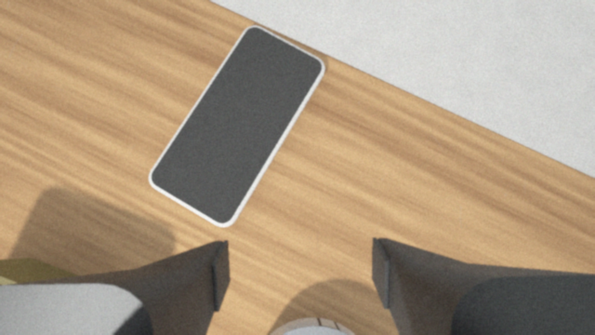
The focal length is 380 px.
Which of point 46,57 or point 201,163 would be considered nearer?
point 201,163

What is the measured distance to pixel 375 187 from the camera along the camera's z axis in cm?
27.1

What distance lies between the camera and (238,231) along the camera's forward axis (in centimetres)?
26.4

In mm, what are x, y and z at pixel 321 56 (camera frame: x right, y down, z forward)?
(18, -85, 291)

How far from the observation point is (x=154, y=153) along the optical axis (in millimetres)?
274

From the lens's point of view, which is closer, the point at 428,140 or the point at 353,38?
the point at 428,140

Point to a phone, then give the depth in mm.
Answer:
[237,126], 270 mm

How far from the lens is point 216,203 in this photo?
26.0cm

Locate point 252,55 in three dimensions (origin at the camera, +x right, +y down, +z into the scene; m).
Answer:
(-0.033, -0.083, 0.281)

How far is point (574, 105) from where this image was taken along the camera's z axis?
39.47 inches

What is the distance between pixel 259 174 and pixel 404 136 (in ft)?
0.36

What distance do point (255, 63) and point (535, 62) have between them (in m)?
1.02

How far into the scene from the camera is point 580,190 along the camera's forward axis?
272mm

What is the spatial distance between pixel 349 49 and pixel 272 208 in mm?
849

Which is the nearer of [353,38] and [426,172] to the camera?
[426,172]

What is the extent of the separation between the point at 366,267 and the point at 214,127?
5.68 inches

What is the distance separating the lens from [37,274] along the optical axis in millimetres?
229

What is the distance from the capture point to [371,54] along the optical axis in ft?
3.36
